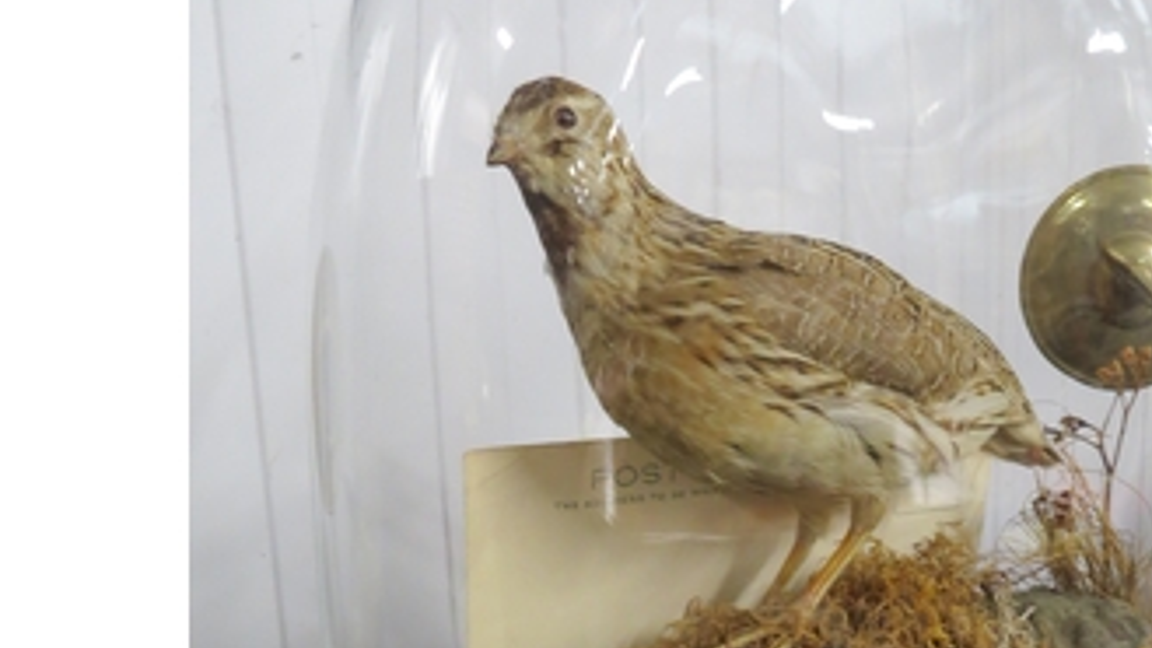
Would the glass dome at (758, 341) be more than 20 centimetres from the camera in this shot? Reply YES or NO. YES.
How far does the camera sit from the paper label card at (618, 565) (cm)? 48.1 centimetres.
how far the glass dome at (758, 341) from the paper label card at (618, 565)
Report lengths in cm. 7.2 centimetres.
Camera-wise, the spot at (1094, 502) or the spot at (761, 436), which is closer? The spot at (761, 436).
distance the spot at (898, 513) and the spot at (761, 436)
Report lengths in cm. 5.1 centimetres.
